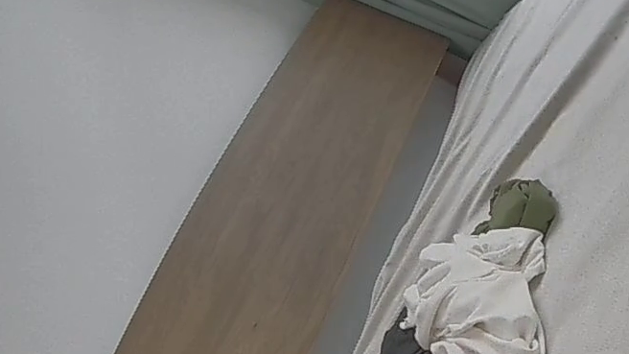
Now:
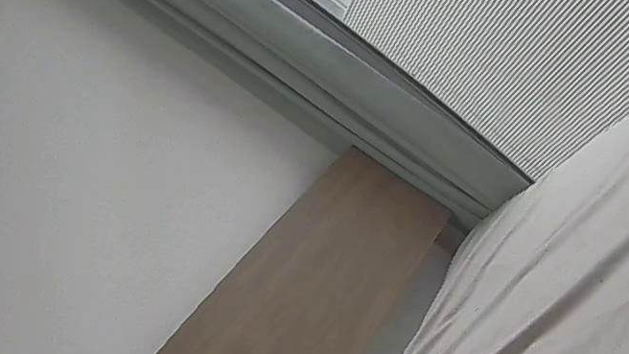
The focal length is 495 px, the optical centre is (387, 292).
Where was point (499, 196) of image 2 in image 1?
[495, 12]
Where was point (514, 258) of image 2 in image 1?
[522, 59]
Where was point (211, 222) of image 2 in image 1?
[203, 99]
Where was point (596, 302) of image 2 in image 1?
[615, 57]
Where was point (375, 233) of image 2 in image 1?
[374, 74]
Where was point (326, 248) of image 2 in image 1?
[326, 98]
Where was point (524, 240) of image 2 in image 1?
[529, 39]
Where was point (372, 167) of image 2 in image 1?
[358, 10]
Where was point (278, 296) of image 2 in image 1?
[286, 155]
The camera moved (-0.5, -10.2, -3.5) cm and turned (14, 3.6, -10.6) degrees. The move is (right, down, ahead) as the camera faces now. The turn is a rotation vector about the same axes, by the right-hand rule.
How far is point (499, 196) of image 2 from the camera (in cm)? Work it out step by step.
Same point in image 1: (495, 12)
Lens distortion: too large to triangulate
Estimated depth ≈ 143.0 cm
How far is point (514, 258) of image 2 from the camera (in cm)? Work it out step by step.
Same point in image 1: (522, 59)
Lens distortion: too large to triangulate
Estimated depth ≈ 102.7 cm
